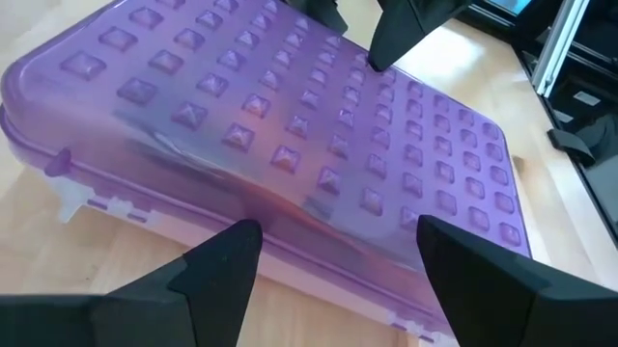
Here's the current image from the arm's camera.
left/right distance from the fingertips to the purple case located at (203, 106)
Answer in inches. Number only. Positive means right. -2
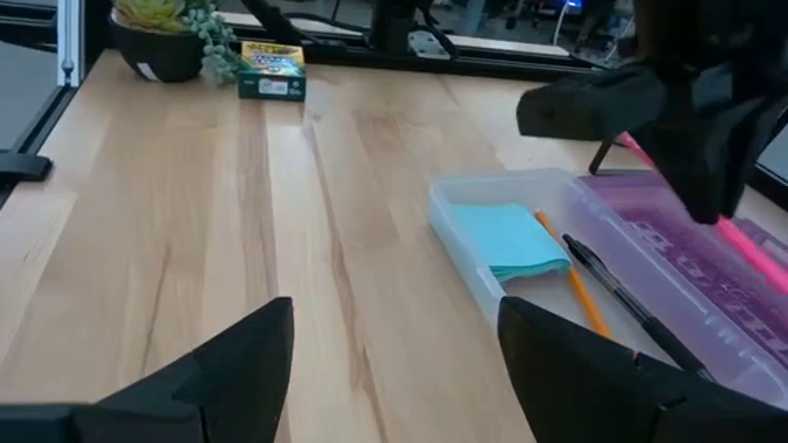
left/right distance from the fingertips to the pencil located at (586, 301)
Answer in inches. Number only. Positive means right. +6
